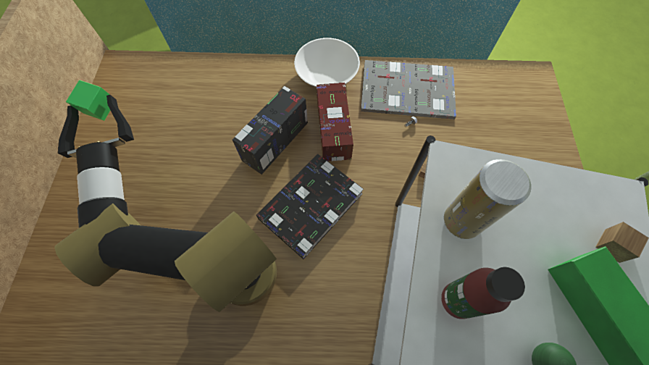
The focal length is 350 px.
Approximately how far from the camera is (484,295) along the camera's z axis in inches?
13.48

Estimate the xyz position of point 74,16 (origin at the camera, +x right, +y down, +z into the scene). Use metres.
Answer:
(-0.619, -0.411, 0.873)

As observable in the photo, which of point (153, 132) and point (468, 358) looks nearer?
point (468, 358)

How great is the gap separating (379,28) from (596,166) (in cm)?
116.9

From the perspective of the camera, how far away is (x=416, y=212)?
0.776 metres

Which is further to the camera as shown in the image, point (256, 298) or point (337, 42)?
point (337, 42)

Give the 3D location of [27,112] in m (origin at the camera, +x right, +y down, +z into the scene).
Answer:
(-0.630, -0.148, 0.748)

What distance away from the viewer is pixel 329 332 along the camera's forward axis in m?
0.684

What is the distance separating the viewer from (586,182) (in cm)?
51.2

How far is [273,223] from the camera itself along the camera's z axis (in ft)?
2.456

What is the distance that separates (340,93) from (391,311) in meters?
0.495

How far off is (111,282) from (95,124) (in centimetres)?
41.3

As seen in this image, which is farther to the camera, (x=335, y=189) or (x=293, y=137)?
(x=293, y=137)

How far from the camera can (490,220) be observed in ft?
1.323

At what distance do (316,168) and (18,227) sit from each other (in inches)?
25.10

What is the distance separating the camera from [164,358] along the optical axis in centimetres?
66.6

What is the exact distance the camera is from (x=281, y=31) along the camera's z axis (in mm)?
1321
